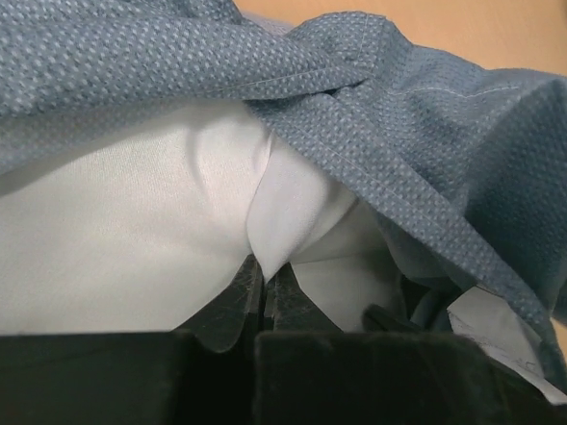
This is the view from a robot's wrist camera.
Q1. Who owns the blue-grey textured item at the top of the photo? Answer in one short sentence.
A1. I can't tell from the photo who owns it.

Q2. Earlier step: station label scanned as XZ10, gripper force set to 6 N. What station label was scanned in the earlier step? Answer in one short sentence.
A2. The station label scanned was XZ10.

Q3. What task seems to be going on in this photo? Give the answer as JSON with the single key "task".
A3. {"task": "gripping and handling pieces of fabric"}

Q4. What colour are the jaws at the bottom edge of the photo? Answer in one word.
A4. Black

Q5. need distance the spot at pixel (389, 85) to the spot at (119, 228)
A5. I get 0.115 m.

